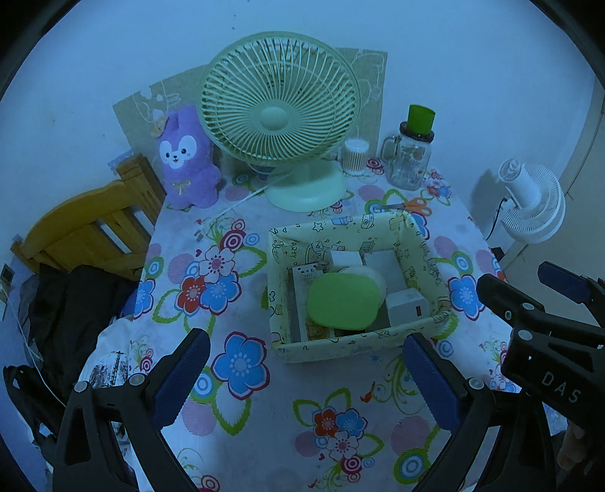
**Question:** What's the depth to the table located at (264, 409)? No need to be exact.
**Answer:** 26 centimetres

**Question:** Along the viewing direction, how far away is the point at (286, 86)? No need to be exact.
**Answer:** 21 centimetres

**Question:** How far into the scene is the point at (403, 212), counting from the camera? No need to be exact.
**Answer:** 30 centimetres

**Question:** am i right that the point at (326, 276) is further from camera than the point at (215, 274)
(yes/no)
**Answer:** no

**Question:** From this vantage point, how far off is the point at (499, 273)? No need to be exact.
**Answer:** 34 centimetres

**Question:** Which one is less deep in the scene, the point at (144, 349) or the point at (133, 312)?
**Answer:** the point at (144, 349)

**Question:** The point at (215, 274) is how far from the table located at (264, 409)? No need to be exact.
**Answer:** 23 centimetres

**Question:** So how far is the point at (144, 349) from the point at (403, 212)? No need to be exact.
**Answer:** 46 centimetres

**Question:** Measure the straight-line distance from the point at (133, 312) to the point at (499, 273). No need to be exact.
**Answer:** 105 centimetres

